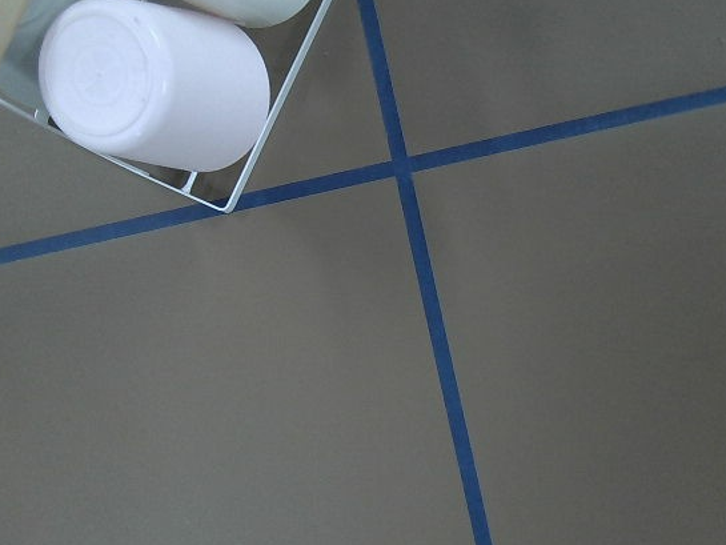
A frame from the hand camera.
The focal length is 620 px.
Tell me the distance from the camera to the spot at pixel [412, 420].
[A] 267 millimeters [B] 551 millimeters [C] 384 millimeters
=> C
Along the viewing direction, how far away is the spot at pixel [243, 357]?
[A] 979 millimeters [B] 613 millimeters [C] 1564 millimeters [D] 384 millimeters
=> D
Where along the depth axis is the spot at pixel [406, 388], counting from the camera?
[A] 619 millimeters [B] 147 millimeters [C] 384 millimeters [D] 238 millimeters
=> C
